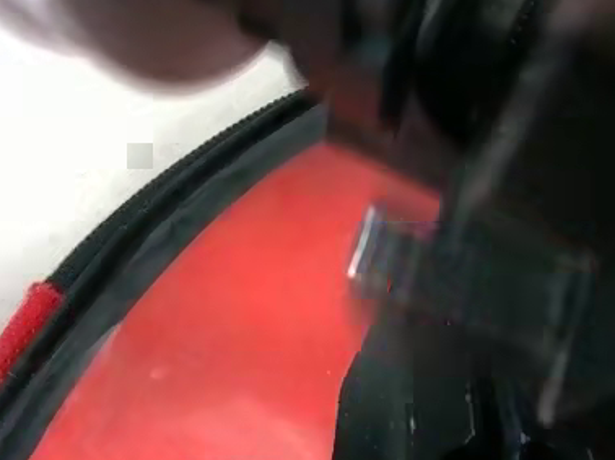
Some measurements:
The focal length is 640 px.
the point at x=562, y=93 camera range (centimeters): 3.2
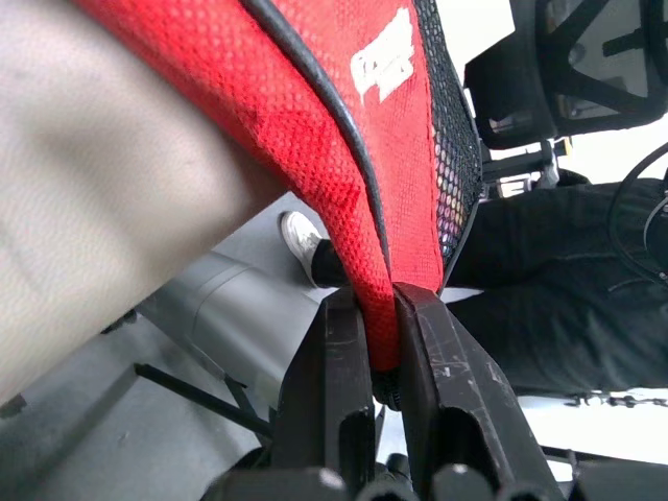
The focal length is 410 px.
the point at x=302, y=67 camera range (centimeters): 6.2
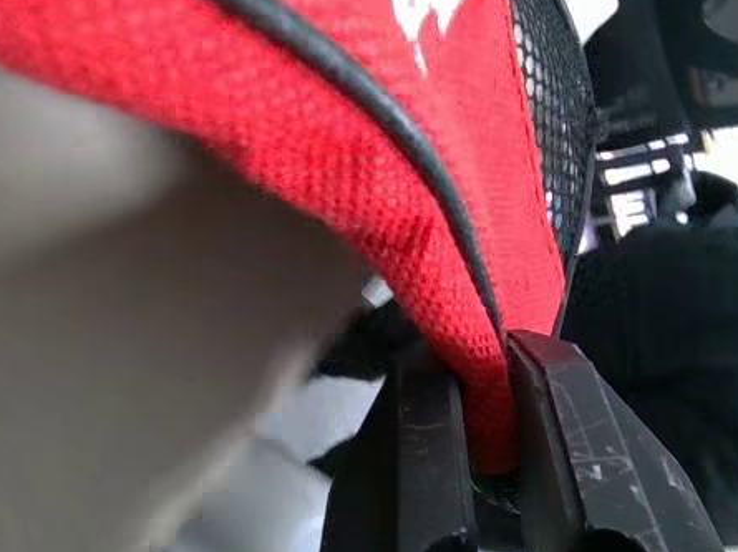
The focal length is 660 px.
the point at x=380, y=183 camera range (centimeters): 6.3
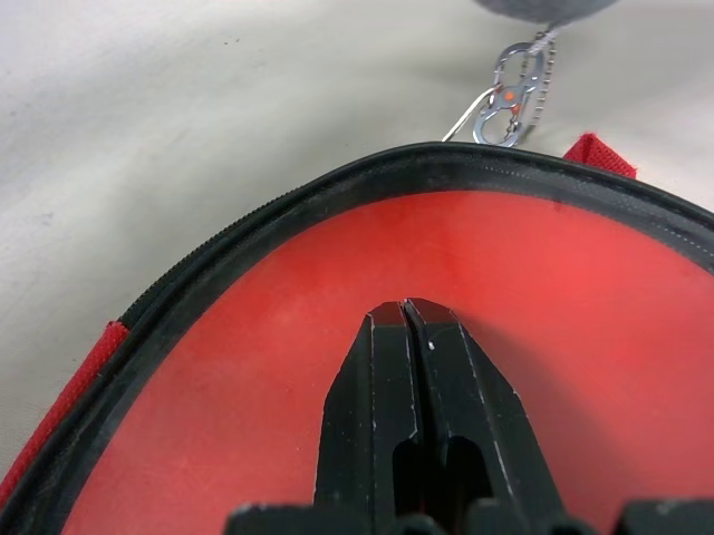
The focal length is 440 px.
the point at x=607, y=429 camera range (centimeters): 9.1
